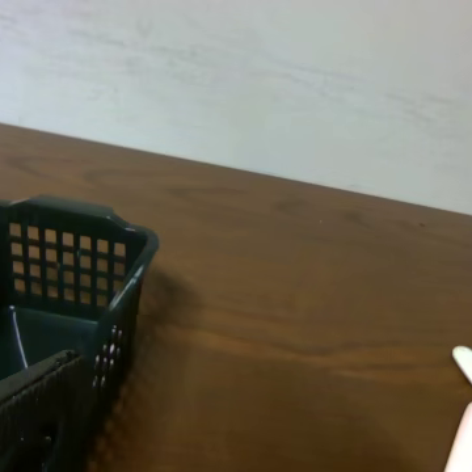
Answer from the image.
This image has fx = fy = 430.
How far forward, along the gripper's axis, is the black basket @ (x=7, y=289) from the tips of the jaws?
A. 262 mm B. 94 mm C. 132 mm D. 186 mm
D.
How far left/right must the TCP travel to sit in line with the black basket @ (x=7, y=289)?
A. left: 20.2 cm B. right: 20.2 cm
A.
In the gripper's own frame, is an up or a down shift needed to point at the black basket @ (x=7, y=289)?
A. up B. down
B.
